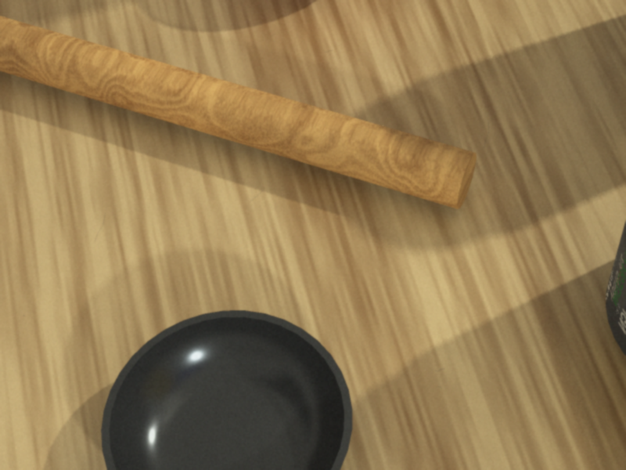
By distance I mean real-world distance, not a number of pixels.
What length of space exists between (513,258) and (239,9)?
18.9cm

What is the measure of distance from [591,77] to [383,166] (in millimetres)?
115

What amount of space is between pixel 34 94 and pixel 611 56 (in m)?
0.268

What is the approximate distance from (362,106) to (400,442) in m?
0.164

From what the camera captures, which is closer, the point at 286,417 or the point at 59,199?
the point at 286,417

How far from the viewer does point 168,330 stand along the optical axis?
1.497ft

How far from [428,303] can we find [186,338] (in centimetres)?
9.9

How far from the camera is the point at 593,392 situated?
45.6cm

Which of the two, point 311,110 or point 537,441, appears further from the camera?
point 311,110

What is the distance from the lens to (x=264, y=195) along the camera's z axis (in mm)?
517

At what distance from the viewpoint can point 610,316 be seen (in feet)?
1.512

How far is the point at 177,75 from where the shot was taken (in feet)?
1.721

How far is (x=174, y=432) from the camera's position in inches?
17.85

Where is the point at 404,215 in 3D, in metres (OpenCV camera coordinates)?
(0.039, -0.008, 0.507)

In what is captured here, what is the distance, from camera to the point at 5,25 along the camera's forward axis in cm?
54.8

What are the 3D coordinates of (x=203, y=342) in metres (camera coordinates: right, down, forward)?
(-0.043, 0.042, 0.462)

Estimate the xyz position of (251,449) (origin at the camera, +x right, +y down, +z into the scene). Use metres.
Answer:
(-0.023, 0.080, 0.448)

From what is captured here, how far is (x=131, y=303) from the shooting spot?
49.1 cm

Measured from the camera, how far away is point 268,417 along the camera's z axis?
17.90 inches

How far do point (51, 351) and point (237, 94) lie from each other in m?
0.134

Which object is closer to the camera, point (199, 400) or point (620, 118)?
point (199, 400)
